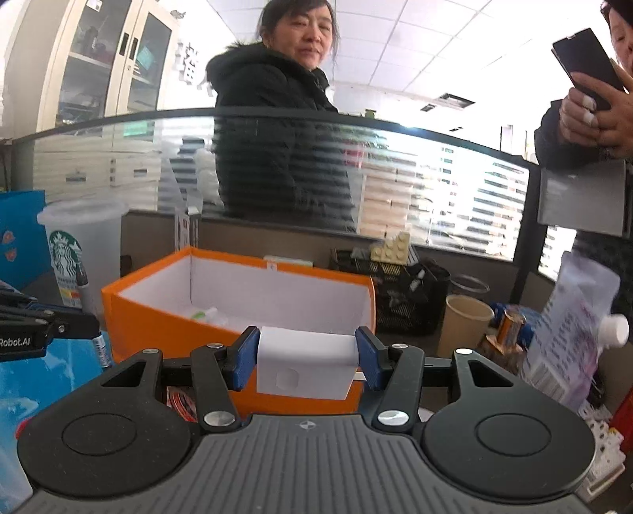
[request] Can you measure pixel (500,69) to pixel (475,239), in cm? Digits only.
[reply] 348.7
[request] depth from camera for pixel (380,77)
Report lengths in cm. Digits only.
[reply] 365.6
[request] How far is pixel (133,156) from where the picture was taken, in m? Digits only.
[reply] 0.548
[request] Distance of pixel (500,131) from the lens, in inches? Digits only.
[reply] 169.5
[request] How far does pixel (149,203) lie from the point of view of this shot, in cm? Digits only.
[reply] 57.6
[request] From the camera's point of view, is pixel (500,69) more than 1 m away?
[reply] Yes.
